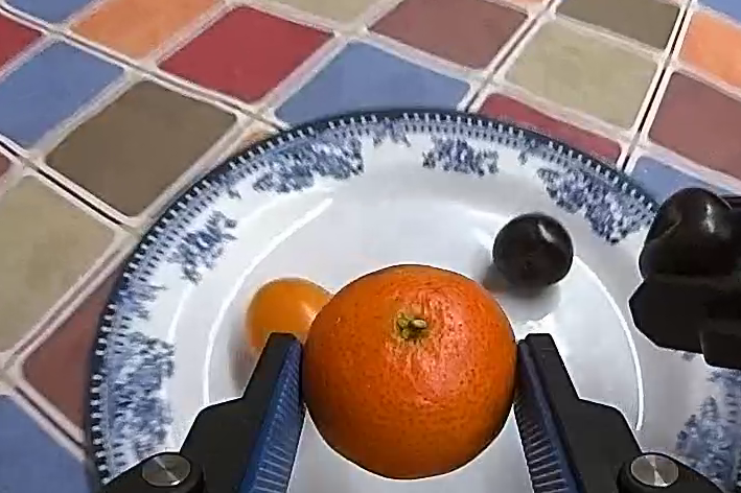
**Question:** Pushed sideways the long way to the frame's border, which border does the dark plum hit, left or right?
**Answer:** left

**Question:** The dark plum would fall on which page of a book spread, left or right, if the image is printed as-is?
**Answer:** right

